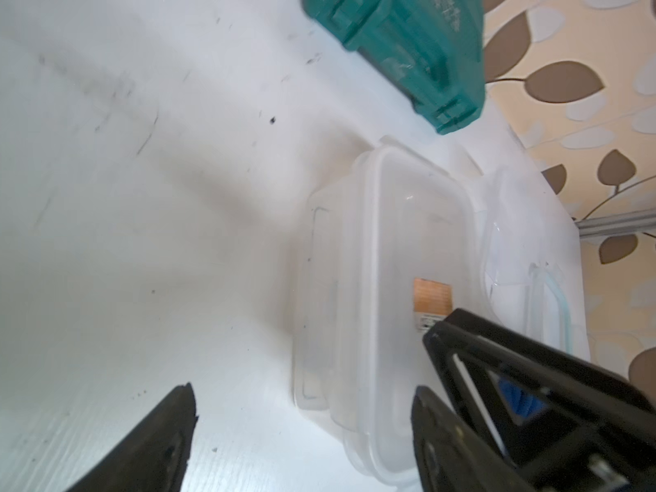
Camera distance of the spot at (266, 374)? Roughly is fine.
It's 7 in away.
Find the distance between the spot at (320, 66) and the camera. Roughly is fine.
The spot at (320, 66) sits about 10 in away.
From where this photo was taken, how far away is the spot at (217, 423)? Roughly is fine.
6 in.
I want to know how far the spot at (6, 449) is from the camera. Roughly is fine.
Roughly 4 in.
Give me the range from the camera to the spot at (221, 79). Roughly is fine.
8 in from the camera.
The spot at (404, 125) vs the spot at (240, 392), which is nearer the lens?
The spot at (240, 392).
